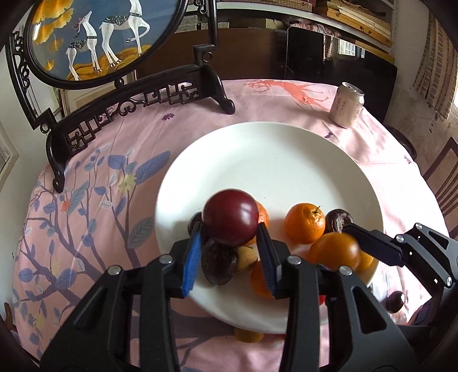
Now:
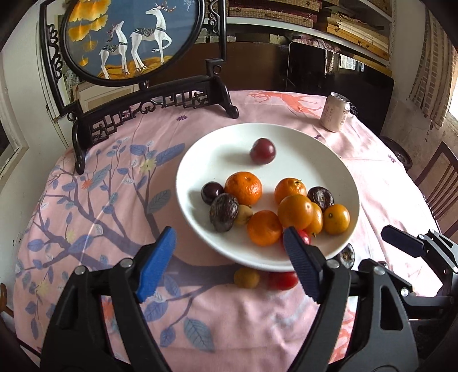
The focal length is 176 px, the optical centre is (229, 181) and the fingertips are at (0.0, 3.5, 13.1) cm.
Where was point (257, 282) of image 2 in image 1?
[261, 337]
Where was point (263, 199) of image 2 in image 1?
[269, 229]
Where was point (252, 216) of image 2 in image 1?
[257, 262]
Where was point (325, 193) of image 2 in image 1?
[346, 218]
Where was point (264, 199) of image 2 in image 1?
[270, 228]
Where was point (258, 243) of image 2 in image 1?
[264, 297]
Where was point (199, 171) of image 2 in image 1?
[186, 193]
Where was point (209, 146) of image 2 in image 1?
[200, 156]
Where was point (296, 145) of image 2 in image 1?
[308, 151]
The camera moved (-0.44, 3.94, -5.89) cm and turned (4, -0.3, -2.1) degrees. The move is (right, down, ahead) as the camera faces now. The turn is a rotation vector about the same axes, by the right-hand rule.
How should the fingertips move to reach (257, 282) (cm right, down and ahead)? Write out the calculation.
Match in image 1: (261, 337)
Lens distortion: too large to triangulate
Depth by eye ≈ 15.2 cm
Right of the camera ≈ 2.8 cm
Down from the camera ≈ 9.9 cm
From the fingertips = (right, down, depth) - fingertips = (2.8, 9.9, 15.2) - (0.0, 3.5, 13.1) = (2.8, 6.4, 2.1) cm
Would the fingertips close on that exact spot? no
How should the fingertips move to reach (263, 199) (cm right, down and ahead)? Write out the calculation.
Match in image 1: (269, 229)
Lens distortion: small
With the camera's turn undone = (269, 229) rotated by (-4, 0.3, 2.1) degrees = (269, 244)
Disparity in y = 244 - 199 = 45 px
Pixels from centre = 244 - 181 = 63 px
Depth = (focal length * move down - pixels from centre * move ahead) / disparity = (176 * 3.94 - 63 * (-5.89)) / 45 = (693.44 - (-371.07)) / 45 = 1064.51 / 45 = 23.7 cm
Right of the camera = (x - centre x) * depth / focal length = (263 - 229) * 23.7 / 176 = 4.6 cm
Down from the camera = (y - centre y) * depth / focal length = (199 - 181) * 23.7 / 176 = 2.4 cm
From the fingertips = (right, down, depth) - fingertips = (4.6, 2.4, 23.7) - (0.0, 3.5, 13.1) = (4.6, -1.1, 10.6) cm
Would the fingertips close on that exact spot? no
